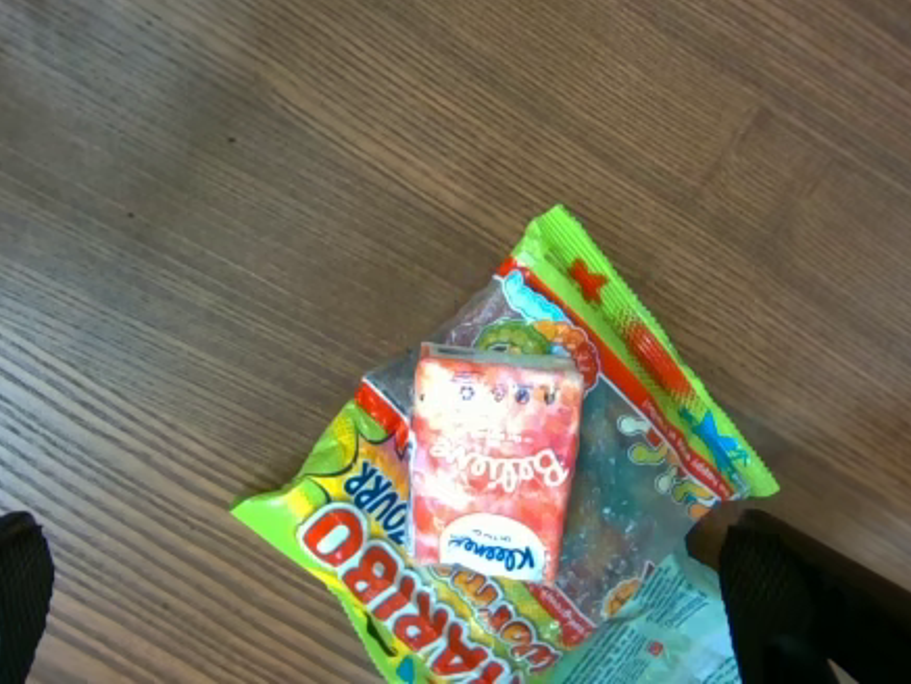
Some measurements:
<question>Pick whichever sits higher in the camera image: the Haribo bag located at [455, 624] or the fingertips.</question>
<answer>the fingertips</answer>
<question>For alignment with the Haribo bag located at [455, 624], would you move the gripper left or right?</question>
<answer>right</answer>
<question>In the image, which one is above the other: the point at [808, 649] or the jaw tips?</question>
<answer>the jaw tips</answer>
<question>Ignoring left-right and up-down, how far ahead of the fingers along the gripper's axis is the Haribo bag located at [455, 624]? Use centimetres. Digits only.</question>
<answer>10.2</answer>
